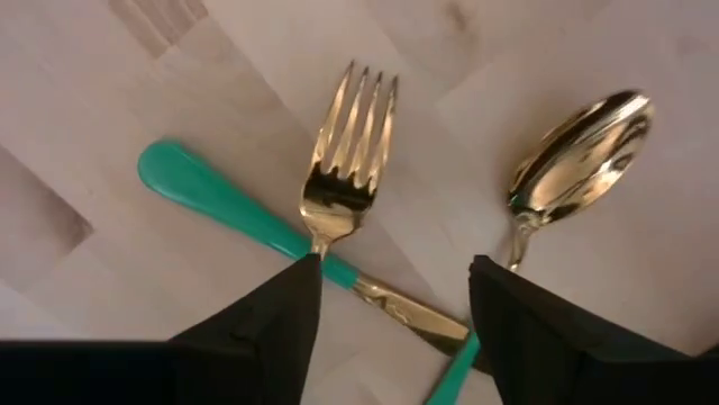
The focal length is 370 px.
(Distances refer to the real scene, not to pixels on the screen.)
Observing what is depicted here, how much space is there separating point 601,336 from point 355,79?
107 millimetres

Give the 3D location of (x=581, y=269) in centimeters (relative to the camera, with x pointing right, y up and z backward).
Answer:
(9.7, -2.9, -15.9)

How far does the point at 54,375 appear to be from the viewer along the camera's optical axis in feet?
0.113

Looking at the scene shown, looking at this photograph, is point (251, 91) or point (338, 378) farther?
point (338, 378)

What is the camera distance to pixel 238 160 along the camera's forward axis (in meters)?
0.137

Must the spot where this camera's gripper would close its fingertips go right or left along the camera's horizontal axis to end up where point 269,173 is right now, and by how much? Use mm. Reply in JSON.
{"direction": "left", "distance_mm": 46}

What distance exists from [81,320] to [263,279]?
81mm

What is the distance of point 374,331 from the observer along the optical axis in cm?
16.3

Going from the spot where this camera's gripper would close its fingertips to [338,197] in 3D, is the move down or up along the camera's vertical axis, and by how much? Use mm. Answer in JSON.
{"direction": "up", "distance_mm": 21}

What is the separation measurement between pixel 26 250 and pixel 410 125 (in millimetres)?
160

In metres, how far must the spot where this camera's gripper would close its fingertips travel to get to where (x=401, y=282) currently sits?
0.049

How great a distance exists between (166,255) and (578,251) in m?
0.174

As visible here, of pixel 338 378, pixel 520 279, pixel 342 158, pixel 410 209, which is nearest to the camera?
pixel 520 279

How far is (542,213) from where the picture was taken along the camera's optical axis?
14.1 centimetres

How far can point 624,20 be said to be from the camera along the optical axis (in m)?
0.130

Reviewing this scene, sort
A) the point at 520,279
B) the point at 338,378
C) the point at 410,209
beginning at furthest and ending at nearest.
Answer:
1. the point at 338,378
2. the point at 410,209
3. the point at 520,279

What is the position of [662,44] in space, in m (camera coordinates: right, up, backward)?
(0.112, 0.059, -0.133)

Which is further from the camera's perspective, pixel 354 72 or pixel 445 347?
pixel 445 347

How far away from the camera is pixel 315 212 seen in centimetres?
12.6

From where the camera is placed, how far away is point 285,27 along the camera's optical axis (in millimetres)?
125

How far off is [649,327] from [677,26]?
132 millimetres

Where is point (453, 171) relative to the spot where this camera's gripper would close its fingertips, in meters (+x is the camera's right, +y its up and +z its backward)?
(0.026, 0.031, -0.034)

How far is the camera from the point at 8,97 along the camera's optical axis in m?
0.127

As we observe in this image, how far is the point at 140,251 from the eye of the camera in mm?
146

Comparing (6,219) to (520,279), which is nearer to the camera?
(520,279)

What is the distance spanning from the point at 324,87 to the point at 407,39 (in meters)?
0.034

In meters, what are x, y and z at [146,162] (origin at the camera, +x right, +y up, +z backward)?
(-0.079, 0.015, -0.132)
